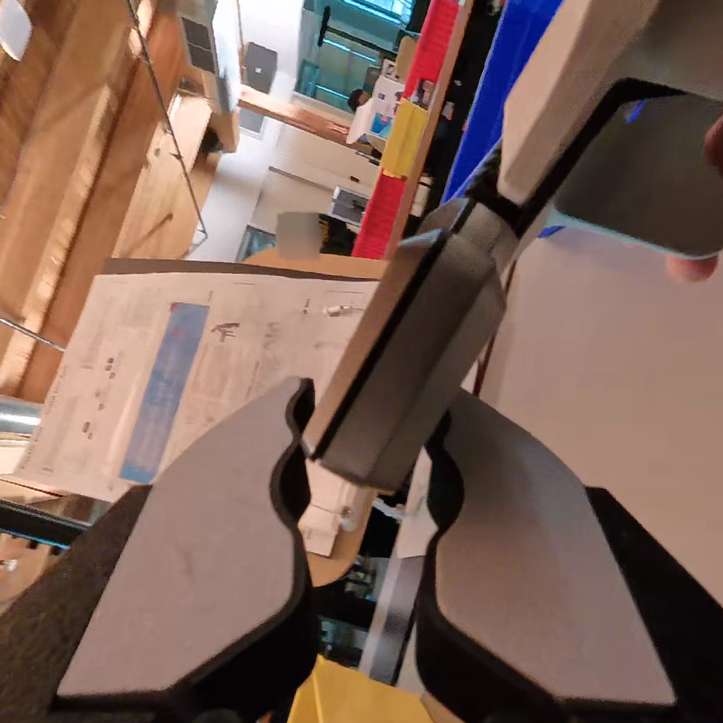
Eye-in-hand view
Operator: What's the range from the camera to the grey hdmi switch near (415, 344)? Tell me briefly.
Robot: The distance between the lens and the grey hdmi switch near (415, 344) is 7.6 cm.
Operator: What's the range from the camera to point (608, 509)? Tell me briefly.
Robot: The distance between the lens and point (608, 509) is 8.5 cm.
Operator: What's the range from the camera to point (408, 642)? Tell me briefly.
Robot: The distance between the lens and point (408, 642) is 51.9 cm.
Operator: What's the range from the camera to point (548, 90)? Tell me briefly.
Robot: The distance between the lens and point (548, 90) is 11.3 cm.
